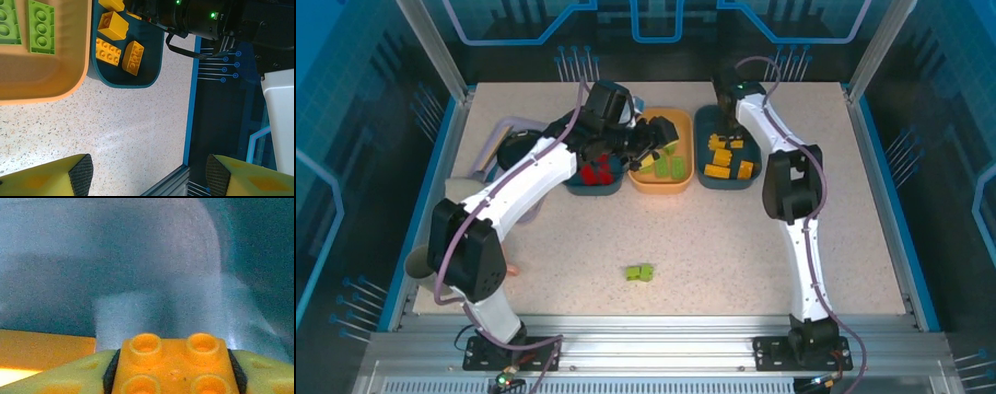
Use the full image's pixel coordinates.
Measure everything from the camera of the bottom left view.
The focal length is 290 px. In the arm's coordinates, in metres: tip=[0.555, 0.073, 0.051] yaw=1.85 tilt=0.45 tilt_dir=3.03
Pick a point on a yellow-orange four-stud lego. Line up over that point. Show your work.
Yellow-orange four-stud lego: at (172, 391)
Going straight down, the gripper lands at: (173, 364)
Error right in the picture ≈ -0.004 m
Error up in the picture ≈ 0.003 m
Picture right, in the arm's axes = (cos(yaw), sin(yaw)) = (cos(1.85), sin(1.85)) = (-0.276, 0.961)
Picture up, in the arm's axes = (-sin(yaw), cos(yaw)) = (-0.961, -0.276)
Move = error right × picture right + error up × picture up = -0.004 × (-0.276, 0.961) + 0.003 × (-0.961, -0.276) = (-0.002, -0.005) m
Target = tip + move = (0.555, 0.073) + (-0.002, -0.005) = (0.553, 0.068) m
Length of the move = √((-0.002)² + (-0.005)²) = 0.005 m
Lined up already (within 0.02 m)? 0.005 < 0.02, so yes
